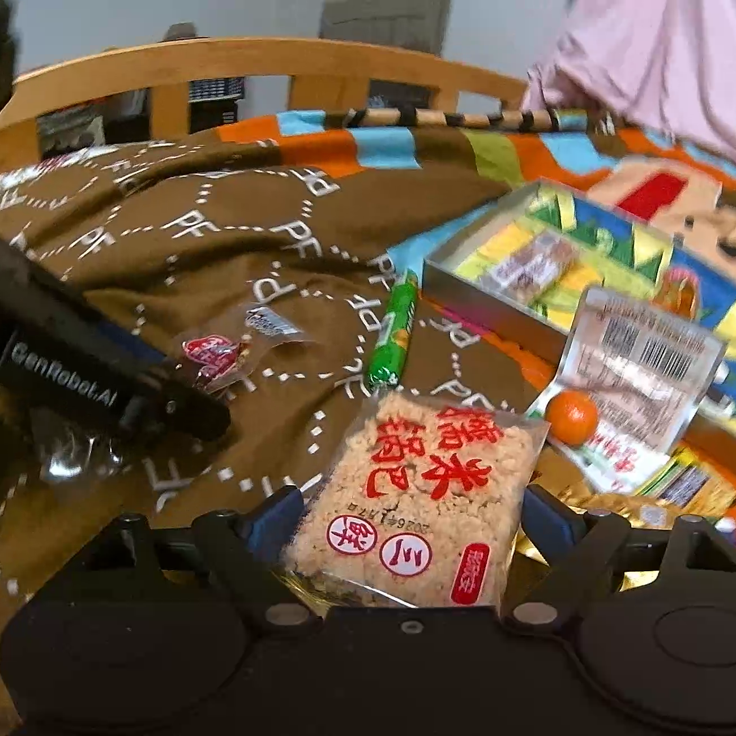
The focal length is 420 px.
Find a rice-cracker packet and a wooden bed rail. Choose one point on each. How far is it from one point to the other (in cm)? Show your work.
Rice-cracker packet: at (424, 487), depth ≈ 13.1 cm
Wooden bed rail: at (238, 63), depth ≈ 35.5 cm
Offset across the image ≈ 46.4 cm
Depth offset = 35.5 - 13.1 = 22.4 cm
Distance = √(offset across the image² + depth offset²) = √(46.4² + 22.4²) = 51.5 cm
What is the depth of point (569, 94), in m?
0.626
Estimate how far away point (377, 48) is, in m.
0.446
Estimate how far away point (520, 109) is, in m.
0.688
